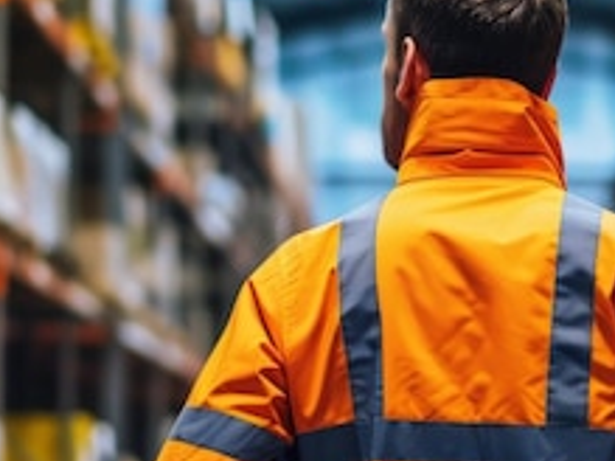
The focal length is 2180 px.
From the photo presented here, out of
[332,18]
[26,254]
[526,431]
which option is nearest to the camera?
[526,431]

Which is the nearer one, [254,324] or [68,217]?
[254,324]

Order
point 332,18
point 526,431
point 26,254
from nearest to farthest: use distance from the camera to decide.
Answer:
point 526,431
point 26,254
point 332,18

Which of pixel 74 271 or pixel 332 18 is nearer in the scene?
pixel 74 271

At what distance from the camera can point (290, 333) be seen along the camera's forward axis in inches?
93.1

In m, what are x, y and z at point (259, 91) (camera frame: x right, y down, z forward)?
(-0.42, -1.23, 19.45)

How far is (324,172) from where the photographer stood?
34.2 meters

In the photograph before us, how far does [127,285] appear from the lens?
12615mm

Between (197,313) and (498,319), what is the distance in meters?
14.9

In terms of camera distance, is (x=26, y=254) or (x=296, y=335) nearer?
(x=296, y=335)

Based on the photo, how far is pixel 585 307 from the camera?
2312 mm

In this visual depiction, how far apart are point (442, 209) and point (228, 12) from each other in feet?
51.4

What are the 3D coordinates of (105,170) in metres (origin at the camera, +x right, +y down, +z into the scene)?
(-1.10, -0.33, 12.05)

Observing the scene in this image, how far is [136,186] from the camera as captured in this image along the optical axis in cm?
1428

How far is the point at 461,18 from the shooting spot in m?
2.39

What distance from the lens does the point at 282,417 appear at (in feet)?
7.77

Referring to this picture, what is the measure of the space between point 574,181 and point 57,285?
23.9 m

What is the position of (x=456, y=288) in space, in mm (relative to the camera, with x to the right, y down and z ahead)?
(159, 62, 2334)

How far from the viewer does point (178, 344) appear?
49.8ft

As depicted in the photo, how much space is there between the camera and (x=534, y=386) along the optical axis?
230 cm

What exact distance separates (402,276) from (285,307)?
13cm

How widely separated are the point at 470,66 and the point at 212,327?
15.8 meters

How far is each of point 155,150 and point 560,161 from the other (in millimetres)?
10983
